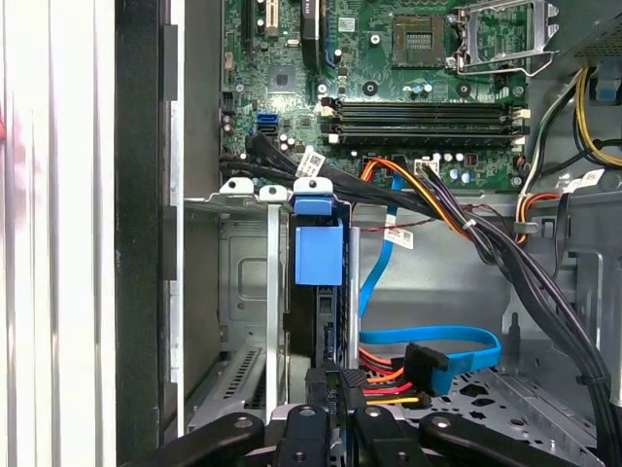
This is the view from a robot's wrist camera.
Which object lies further away from the lens, the metal drive cage at (x=247, y=291) or the disk at (x=324, y=326)? metal drive cage
If you stretched a string from the point at (x=565, y=69) straight to the point at (x=508, y=81), how long would it be? (in meters) No need to be exact. Just the number. 0.04
Can you estimate how far the point at (x=236, y=298) is from the disk at (x=324, y=326)? (in meters) No need to be exact. Just the number. 0.16
how far the point at (x=395, y=307) from the metal drive cage at (x=247, y=291)
(in meters) No need to be exact. Just the number. 0.13
Order the point at (x=137, y=34) and the point at (x=395, y=307) by distance to the camera: which is closest? point at (x=137, y=34)
I want to know how far the point at (x=236, y=298) is from the camera. (in meters) No need to be exact. Just the number. 0.33
am i right that the point at (x=565, y=69) is further from camera than the point at (x=589, y=388) yes
